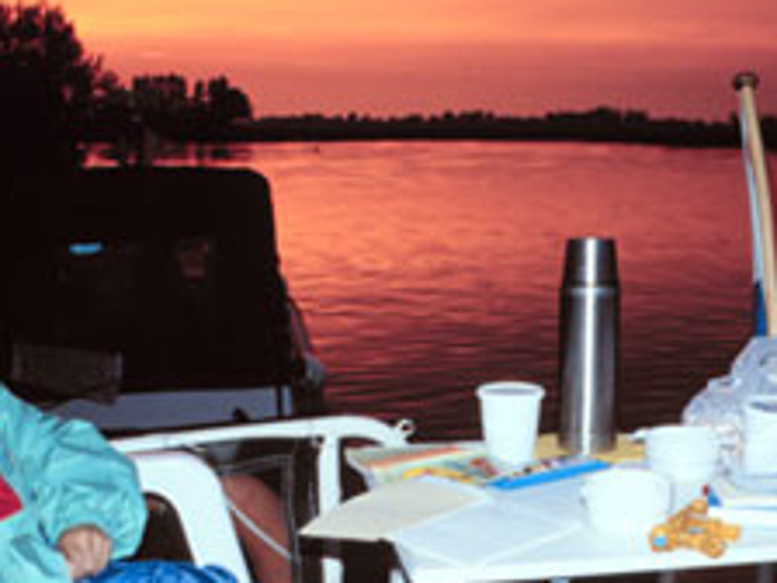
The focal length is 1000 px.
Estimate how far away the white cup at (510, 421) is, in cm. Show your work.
Edges: (509, 380), (509, 473)
True span ≈ 19.9 cm
Span in pixels = 473 − 380 = 93 px
Depth = focal length × true span / span in pixels = 1000 × 19.9 / 93 = 214.0 cm
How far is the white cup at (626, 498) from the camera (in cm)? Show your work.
Edges: (582, 502), (673, 502)
True span ≈ 16.1 cm
Span in pixels = 673 − 582 = 91 px
Depth = focal length × true span / span in pixels = 1000 × 16.1 / 91 = 176.9 cm
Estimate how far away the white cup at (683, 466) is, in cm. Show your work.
Edges: (679, 424), (679, 508)
True span ≈ 17.0 cm
Span in pixels = 508 − 424 = 84 px
Depth = focal length × true span / span in pixels = 1000 × 17.0 / 84 = 202.4 cm
